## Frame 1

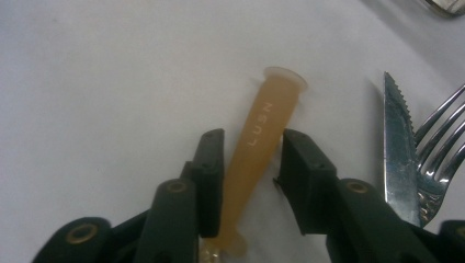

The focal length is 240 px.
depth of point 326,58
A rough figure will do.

Approximately 12 cm

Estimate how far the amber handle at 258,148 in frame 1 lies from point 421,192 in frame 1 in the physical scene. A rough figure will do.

Approximately 8 cm

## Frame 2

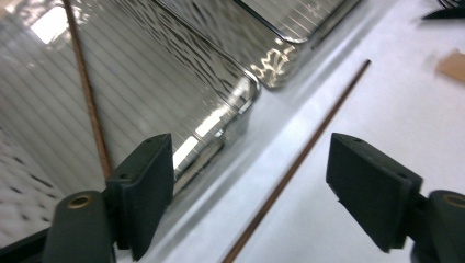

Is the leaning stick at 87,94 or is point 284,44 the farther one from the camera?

The leaning stick at 87,94

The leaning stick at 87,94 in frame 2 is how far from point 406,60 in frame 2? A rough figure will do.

Approximately 29 cm

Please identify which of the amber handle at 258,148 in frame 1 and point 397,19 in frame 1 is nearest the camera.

The amber handle at 258,148 in frame 1

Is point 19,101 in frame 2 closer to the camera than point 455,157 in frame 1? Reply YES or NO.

NO

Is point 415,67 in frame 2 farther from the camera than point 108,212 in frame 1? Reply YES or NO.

YES

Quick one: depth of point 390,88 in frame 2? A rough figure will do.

Approximately 21 cm

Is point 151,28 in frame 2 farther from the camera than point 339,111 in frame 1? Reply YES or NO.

YES

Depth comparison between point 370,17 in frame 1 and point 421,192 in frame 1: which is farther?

Point 370,17 in frame 1

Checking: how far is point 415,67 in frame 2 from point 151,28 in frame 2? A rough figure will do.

Approximately 24 cm

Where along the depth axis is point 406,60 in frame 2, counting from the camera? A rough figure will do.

Approximately 22 cm

